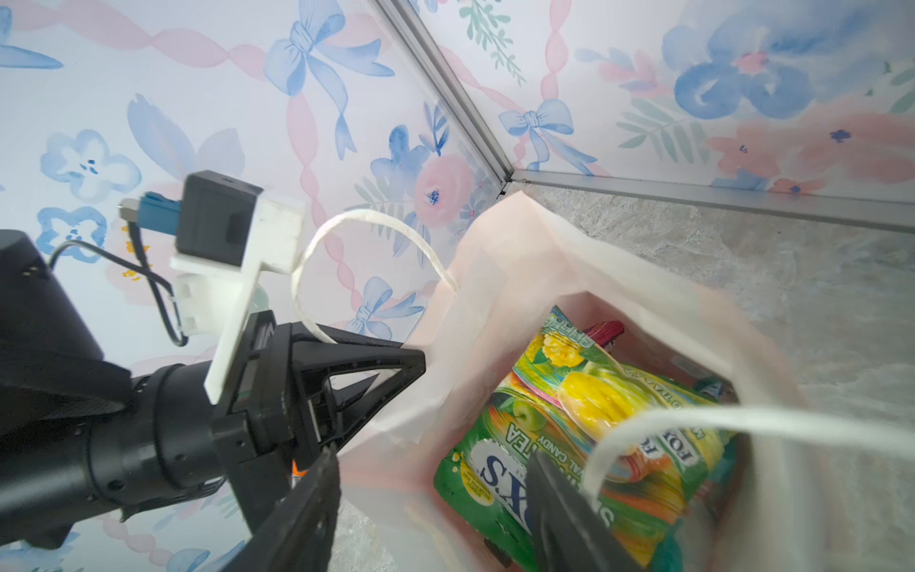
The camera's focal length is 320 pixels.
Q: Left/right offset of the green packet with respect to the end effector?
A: right: 0.092m
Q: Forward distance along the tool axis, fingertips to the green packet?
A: 0.098m
